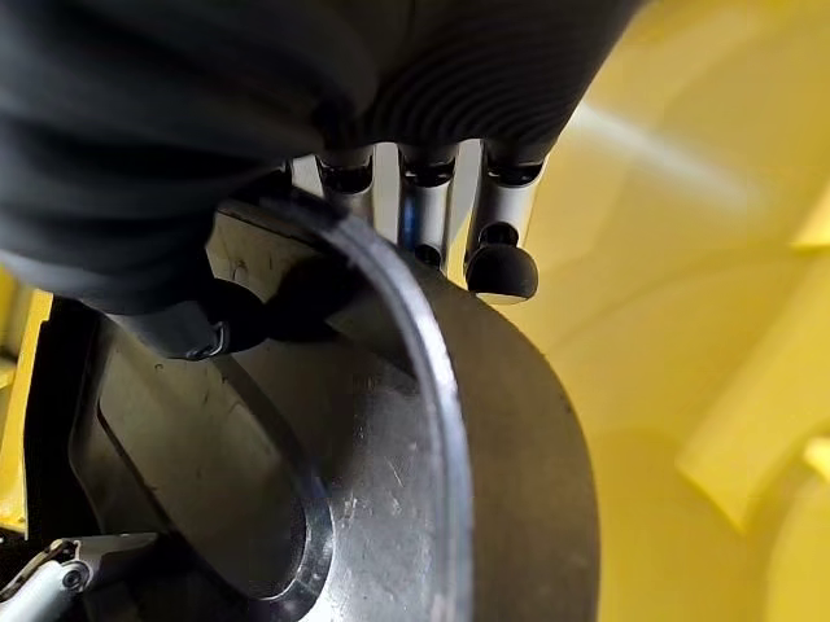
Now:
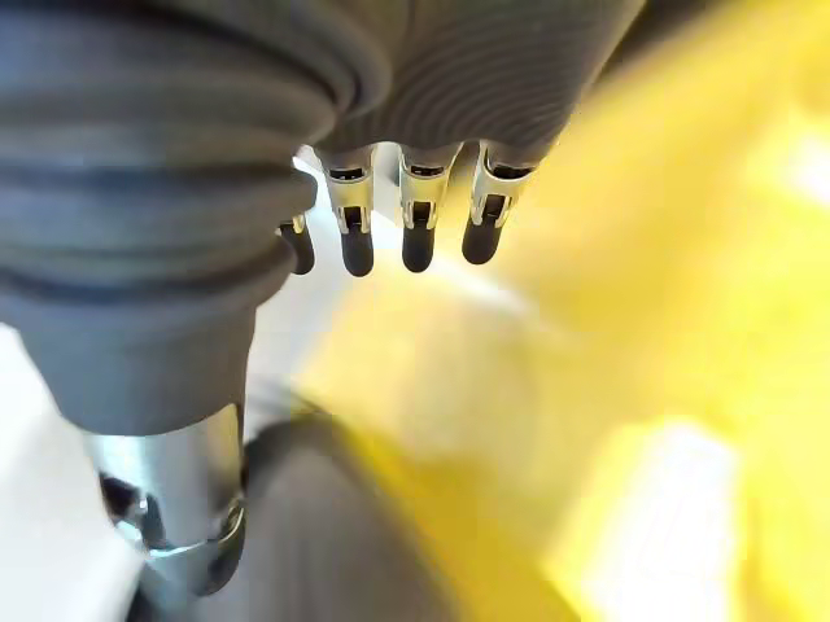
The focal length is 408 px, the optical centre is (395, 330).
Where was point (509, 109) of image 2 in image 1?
on the gripper
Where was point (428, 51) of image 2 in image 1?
on the gripper
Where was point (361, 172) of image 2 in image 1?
on the gripper
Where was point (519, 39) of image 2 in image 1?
on the gripper
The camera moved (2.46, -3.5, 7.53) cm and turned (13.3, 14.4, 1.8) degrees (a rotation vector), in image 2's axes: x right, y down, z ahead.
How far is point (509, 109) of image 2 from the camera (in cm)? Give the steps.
Match in image 1: it moves with the camera, so can't triangulate
Estimated depth ≈ 7.5 cm
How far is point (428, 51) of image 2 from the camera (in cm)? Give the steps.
Match in image 1: it moves with the camera, so can't triangulate
Estimated depth ≈ 6.0 cm
